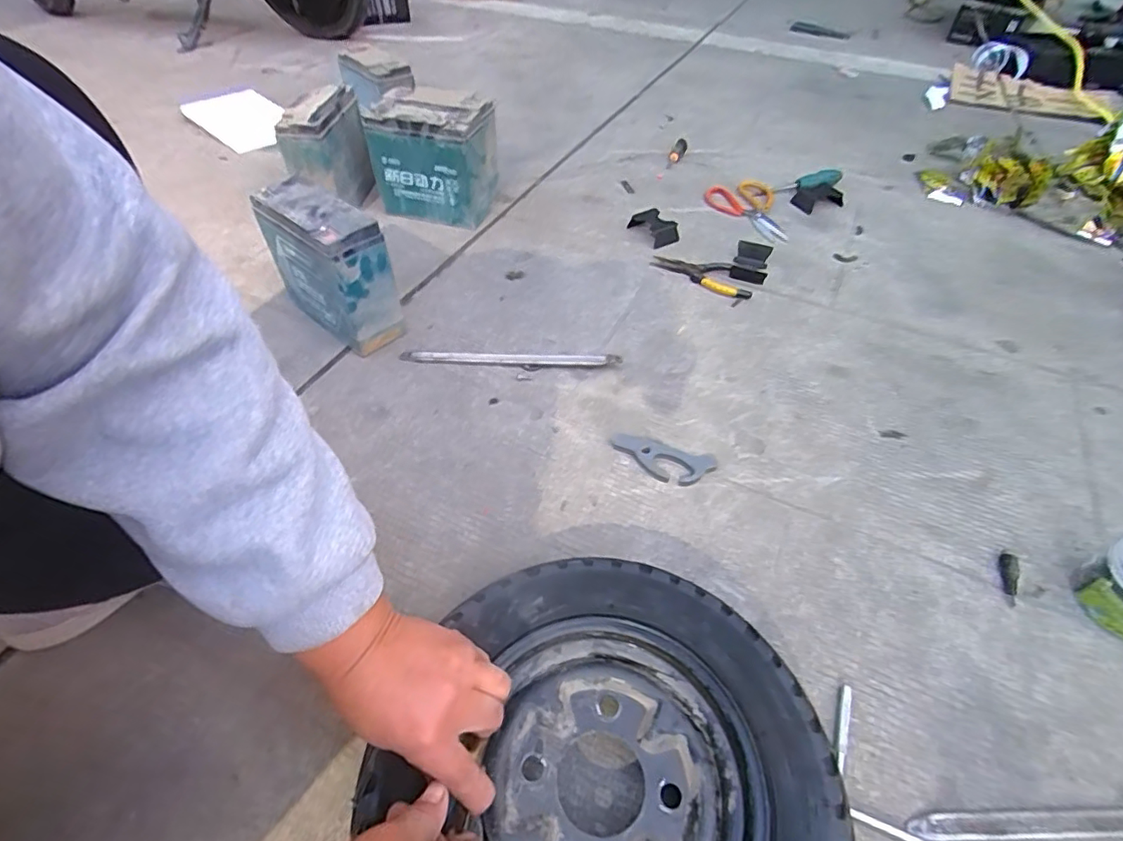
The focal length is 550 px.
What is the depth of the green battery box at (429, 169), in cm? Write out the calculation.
Edges: (370, 159), (497, 159)
Actual span parallel to the image plane ≈ 21.9 cm
Span in pixels = 497 - 370 = 127 px
Depth = focal length · actual span / span in pixels = 550 · 21.9 / 127 = 94.8 cm
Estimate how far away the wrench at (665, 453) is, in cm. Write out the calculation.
Edges: (609, 441), (714, 470)
Actual span parallel to the image plane ≈ 12.5 cm
Span in pixels = √((714 - 609)² + (470 - 441)²) = 109 px
Depth = focal length · actual span / span in pixels = 550 · 12.5 / 109 = 63.1 cm
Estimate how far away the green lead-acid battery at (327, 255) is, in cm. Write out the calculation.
Edges: (293, 177), (369, 354)
Actual span parallel to the image plane ≈ 25.4 cm
Span in pixels = √((369 - 293)² + (354 - 177)²) = 193 px
Depth = focal length · actual span / span in pixels = 550 · 25.4 / 193 = 72.4 cm
